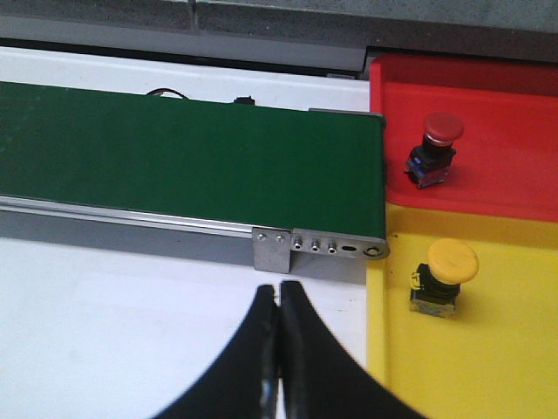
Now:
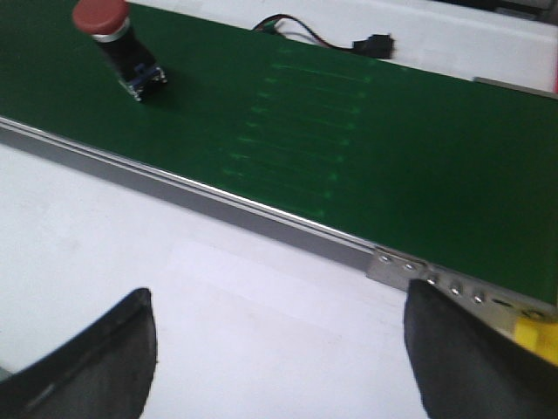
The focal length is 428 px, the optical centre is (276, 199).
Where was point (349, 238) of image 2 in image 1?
[230, 227]
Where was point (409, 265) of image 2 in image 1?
[279, 236]
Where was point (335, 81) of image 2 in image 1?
[206, 120]
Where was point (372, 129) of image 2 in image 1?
[239, 148]
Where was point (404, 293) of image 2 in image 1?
[287, 275]
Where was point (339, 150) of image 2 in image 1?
[215, 165]
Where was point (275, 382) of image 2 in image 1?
[186, 372]
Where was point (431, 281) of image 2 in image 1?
[297, 245]
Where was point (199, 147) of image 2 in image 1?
[95, 178]
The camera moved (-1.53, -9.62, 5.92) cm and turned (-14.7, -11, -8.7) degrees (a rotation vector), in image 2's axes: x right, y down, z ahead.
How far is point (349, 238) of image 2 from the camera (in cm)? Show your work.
Match in image 1: (230, 227)
Lens distortion: small
Corrected for the turn = (230, 227) rotated by (14.7, 11, 8.7) degrees = (317, 115)
Disparity in y = 115 - 238 = -123 px
Pixels from centre = 115 - 199 = -84 px
Depth = (focal length * move down - pixels from centre * move ahead) / disparity = (428 * (-9.62) - (-84) * 5.92) / (-123) = (-4117.36 - (-497.28)) / (-123) = -3620.08 / (-123) = 29.4 cm
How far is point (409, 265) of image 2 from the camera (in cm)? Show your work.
Match in image 1: (279, 236)
Lens distortion: small
Corrected for the turn = (279, 236) rotated by (14.7, 11, 8.7) degrees = (366, 132)
Disparity in y = 132 - 265 = -133 px
Pixels from centre = 132 - 199 = -67 px
Depth = (focal length * move down - pixels from centre * move ahead) / disparity = (428 * (-9.62) - (-67) * 5.92) / (-133) = (-4117.36 - (-396.64)) / (-133) = -3720.72 / (-133) = 28.0 cm
